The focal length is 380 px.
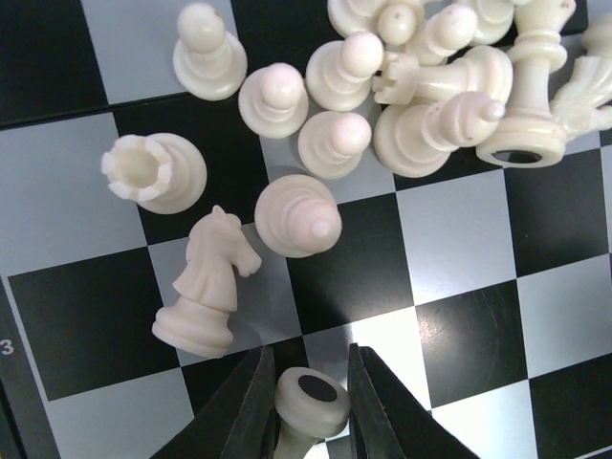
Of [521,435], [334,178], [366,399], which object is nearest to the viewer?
[366,399]

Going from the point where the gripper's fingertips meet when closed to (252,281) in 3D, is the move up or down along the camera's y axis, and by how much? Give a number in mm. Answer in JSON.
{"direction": "up", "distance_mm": 22}

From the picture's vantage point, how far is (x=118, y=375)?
0.091 meters

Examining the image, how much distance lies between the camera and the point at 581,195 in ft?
0.352

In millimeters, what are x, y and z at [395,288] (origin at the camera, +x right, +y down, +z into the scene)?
(23, 15, 101)

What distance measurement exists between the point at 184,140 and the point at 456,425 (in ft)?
0.354

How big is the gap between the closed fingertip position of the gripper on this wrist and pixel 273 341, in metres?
0.012

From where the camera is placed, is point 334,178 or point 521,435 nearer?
point 334,178

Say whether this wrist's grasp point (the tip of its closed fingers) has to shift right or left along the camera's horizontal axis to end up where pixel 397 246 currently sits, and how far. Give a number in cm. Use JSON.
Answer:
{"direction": "right", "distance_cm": 2.3}

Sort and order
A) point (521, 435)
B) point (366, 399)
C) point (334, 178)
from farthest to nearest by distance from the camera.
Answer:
point (521, 435) → point (334, 178) → point (366, 399)

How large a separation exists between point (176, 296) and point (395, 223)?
5.8 centimetres

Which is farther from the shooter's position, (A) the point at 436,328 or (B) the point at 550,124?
(A) the point at 436,328

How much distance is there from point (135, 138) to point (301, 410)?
0.215 ft

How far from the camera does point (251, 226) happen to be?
0.303ft

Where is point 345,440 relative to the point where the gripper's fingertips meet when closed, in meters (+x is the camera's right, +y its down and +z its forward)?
(0.009, 0.023, 0.008)

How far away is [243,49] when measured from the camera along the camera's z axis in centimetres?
8.7

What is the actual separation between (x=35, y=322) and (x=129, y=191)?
0.167 feet

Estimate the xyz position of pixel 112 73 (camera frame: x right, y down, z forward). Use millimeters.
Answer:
(-44, -36, 83)

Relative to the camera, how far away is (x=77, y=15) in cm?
8.1

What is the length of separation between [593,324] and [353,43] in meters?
0.110

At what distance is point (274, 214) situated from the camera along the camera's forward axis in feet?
0.274

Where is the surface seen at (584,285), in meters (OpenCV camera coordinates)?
(0.082, 0.016, 0.111)

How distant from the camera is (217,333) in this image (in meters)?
0.081

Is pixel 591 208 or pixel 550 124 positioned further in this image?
pixel 591 208

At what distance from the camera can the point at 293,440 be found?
8.8 centimetres

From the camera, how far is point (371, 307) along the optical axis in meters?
0.100

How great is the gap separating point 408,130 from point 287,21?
0.128 ft
